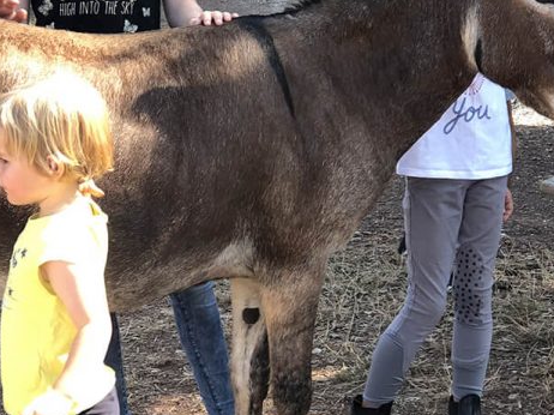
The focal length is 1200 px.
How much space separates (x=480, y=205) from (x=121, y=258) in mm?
1273

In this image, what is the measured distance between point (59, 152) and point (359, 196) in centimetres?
124

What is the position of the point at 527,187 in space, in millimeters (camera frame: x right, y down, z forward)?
(1506, -120, 7388)

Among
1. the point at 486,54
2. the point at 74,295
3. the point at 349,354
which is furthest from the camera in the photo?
the point at 349,354

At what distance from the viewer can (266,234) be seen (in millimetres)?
3451

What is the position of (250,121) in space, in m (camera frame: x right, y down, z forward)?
(-0.08, -0.24, 3.38)

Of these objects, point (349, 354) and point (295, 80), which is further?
point (349, 354)

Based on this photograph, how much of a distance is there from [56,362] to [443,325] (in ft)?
10.2

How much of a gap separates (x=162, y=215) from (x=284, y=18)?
2.52 feet

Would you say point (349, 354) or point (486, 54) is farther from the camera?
point (349, 354)

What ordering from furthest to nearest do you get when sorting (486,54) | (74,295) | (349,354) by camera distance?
1. (349,354)
2. (486,54)
3. (74,295)

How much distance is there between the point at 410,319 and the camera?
3967 mm

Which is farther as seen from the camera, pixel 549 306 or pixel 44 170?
pixel 549 306

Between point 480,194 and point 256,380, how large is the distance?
3.06 feet

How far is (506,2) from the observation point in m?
3.40

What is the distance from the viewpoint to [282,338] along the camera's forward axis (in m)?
3.56

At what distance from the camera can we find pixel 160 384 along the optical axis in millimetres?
4852

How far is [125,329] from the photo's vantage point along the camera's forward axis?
5.44 meters

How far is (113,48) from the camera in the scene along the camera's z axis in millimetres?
3348

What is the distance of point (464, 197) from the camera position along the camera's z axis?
3901 millimetres

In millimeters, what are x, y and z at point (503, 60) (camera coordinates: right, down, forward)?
(636, -415, 3443)

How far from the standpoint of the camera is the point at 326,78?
11.6 ft

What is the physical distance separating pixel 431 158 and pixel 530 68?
1.62 ft
